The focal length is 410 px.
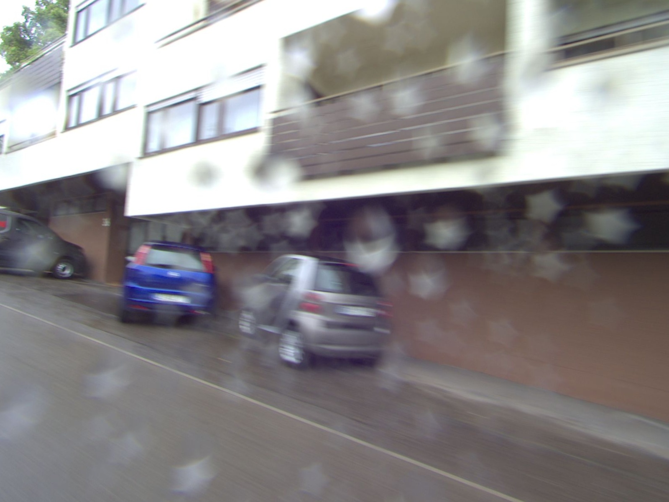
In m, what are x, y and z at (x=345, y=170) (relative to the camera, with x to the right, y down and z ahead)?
(0.18, -1.21, 6.50)

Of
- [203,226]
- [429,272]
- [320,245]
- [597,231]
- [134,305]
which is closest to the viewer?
[597,231]

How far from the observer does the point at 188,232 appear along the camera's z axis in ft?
37.1

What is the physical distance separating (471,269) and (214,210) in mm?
5196

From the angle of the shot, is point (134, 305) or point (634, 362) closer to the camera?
point (634, 362)

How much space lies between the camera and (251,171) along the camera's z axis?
779 centimetres

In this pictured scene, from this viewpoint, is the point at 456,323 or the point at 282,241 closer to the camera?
the point at 456,323

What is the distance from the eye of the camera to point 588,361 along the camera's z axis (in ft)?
19.9

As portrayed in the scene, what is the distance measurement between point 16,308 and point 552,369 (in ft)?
28.3

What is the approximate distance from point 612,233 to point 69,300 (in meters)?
10.1

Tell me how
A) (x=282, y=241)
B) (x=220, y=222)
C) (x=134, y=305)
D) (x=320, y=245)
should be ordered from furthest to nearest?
1. (x=220, y=222)
2. (x=282, y=241)
3. (x=320, y=245)
4. (x=134, y=305)

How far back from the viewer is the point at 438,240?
24.8 ft

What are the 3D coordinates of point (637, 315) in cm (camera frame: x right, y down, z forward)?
(420, 86, 582)

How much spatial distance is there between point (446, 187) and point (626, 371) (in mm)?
3514

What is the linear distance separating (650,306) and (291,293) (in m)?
4.96

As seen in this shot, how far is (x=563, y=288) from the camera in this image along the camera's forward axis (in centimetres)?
634

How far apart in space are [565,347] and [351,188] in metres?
3.98

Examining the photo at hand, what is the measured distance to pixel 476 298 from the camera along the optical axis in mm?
6996

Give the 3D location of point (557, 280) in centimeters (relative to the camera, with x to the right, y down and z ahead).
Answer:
(341, 43, 640)

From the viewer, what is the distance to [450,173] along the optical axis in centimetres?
565

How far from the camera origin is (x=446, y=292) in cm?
732

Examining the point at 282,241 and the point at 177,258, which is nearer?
the point at 177,258

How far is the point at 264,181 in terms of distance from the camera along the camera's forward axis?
24.9 feet
